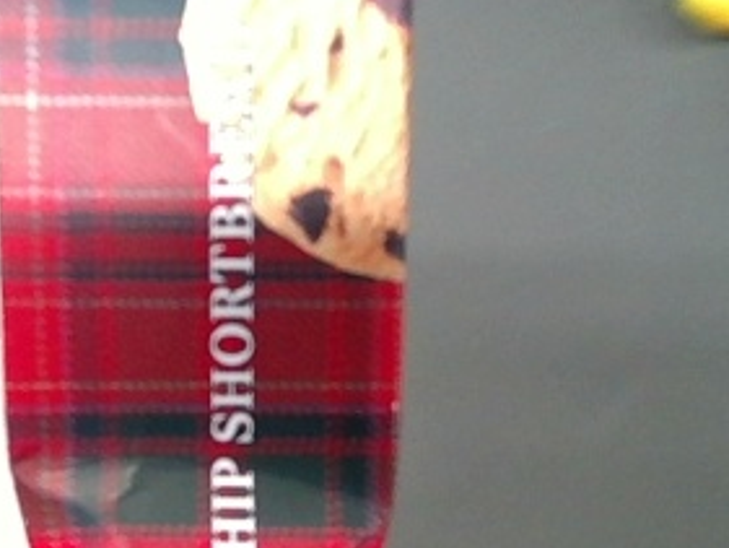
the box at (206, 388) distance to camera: 10.0 cm.
